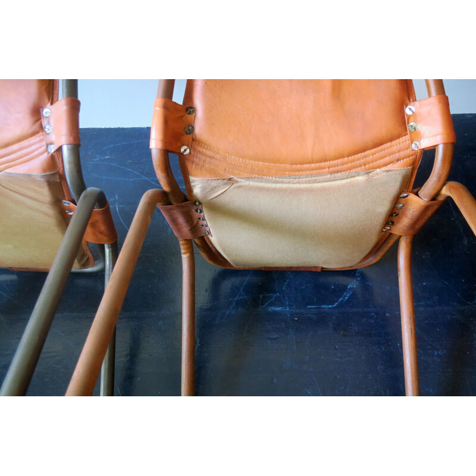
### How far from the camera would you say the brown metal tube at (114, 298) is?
Approx. 72.5 cm.

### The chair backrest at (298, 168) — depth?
Approx. 81.4 cm.

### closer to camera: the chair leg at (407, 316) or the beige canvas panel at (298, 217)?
The beige canvas panel.

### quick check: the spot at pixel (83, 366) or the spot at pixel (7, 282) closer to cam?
The spot at pixel (83, 366).

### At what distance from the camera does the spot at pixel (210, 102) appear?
Approx. 82.2 cm.

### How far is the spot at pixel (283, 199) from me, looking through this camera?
Approx. 85.3 cm.

